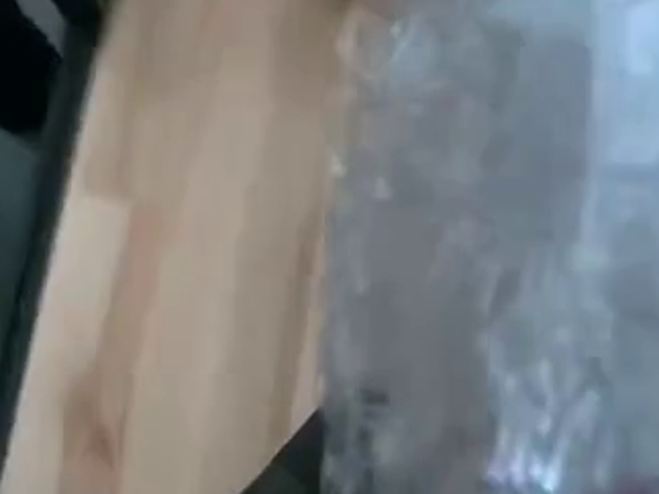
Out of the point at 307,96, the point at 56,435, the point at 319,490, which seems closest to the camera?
the point at 319,490

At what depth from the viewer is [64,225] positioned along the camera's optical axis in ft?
1.201

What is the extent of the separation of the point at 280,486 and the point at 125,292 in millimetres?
310

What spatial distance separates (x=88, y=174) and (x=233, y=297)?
109 mm

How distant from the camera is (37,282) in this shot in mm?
356

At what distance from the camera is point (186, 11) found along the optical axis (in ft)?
1.345

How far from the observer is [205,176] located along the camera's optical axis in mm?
381

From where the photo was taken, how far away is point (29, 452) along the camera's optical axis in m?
0.330

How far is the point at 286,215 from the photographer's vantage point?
14.85 inches

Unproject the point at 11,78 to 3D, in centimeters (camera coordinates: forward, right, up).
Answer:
(38.7, -18.5, 9.7)

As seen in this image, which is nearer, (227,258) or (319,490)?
(319,490)

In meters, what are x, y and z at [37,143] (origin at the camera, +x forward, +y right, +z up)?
(0.378, -0.166, 0.058)

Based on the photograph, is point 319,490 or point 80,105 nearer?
point 319,490

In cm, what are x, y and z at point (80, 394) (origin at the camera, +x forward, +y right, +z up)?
(34.1, -13.0, -7.8)

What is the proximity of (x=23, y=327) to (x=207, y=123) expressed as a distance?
15.2 centimetres

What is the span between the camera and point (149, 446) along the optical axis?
0.336 metres

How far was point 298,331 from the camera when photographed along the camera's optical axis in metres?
0.358

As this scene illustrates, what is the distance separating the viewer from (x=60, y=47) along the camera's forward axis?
0.393 metres

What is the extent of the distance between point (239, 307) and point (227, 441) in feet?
0.236

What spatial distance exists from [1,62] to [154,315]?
7.02 inches

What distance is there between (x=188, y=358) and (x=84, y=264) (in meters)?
0.078

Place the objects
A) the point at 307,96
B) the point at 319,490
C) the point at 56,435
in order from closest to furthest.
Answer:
the point at 319,490, the point at 56,435, the point at 307,96

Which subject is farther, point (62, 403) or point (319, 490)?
point (62, 403)
